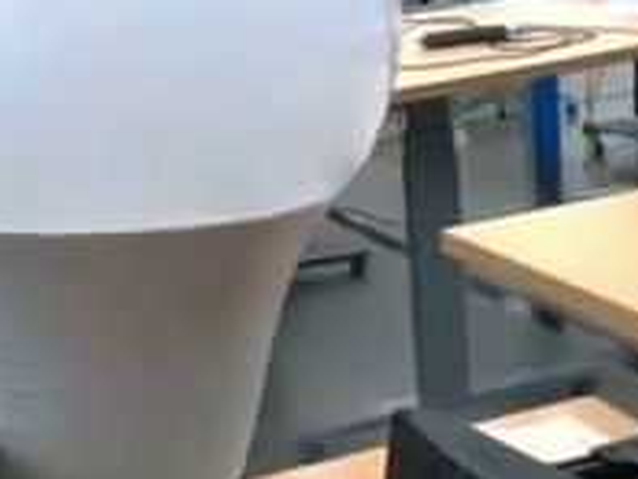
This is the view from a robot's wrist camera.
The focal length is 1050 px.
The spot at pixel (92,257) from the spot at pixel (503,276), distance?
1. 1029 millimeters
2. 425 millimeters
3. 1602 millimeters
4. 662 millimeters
1
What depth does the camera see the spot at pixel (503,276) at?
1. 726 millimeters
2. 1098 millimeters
2
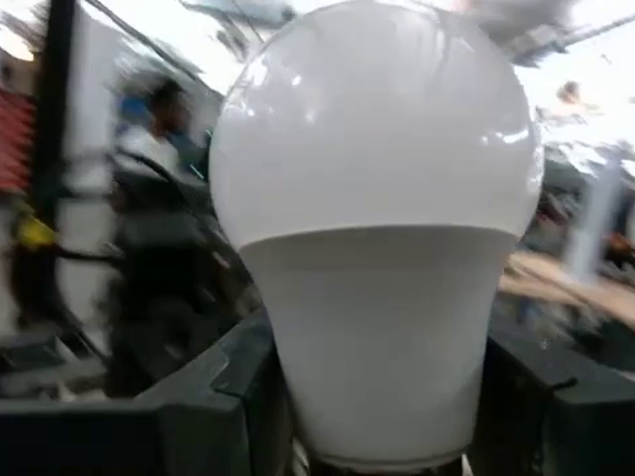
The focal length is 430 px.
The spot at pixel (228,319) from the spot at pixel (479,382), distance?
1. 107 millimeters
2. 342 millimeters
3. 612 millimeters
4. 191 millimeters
4
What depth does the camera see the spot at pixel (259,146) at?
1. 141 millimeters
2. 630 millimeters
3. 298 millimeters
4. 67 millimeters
4
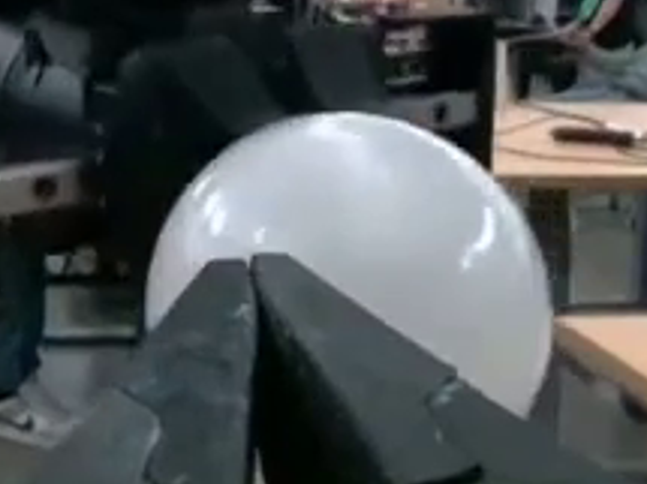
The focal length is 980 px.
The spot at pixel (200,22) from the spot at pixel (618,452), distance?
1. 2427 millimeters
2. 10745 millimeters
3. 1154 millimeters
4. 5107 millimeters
1
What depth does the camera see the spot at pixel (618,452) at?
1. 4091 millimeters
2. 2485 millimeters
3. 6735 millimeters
2
